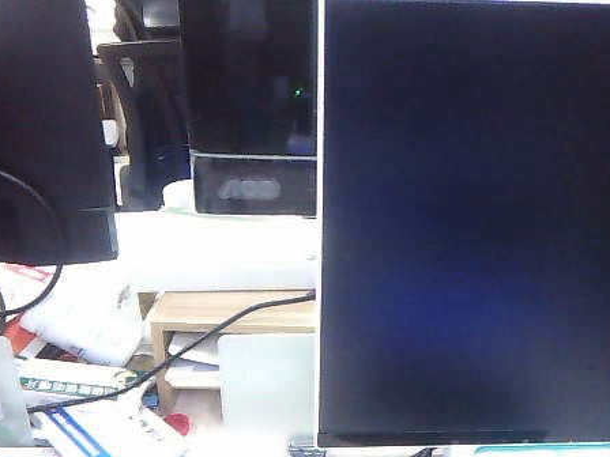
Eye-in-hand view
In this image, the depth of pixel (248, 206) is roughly 0.738 metres.
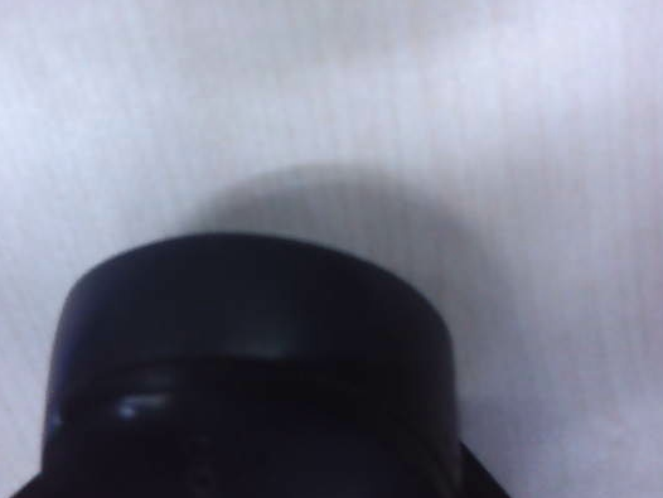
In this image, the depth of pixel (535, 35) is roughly 0.074 metres.
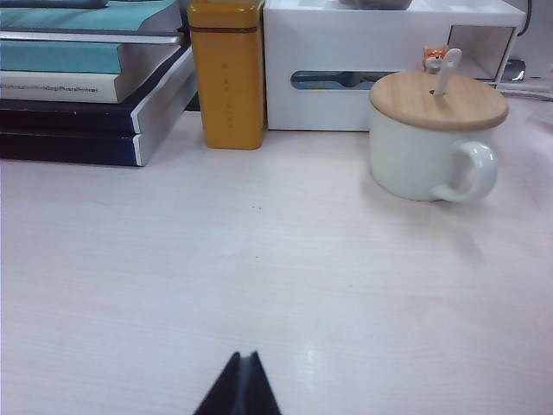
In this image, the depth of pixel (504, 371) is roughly 0.214 metres.
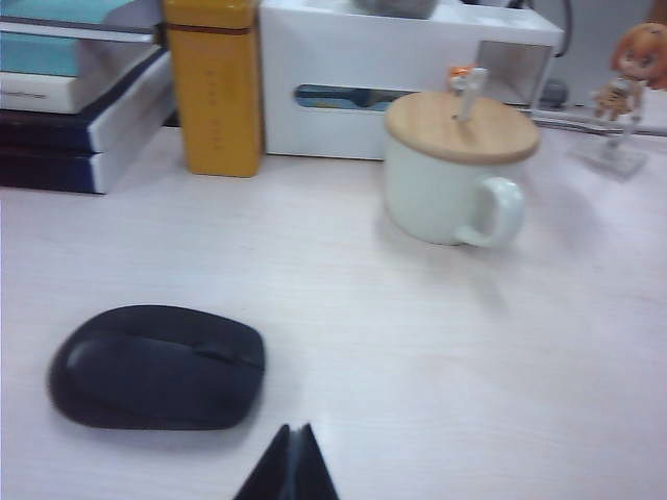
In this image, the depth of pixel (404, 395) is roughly 0.240 metres.
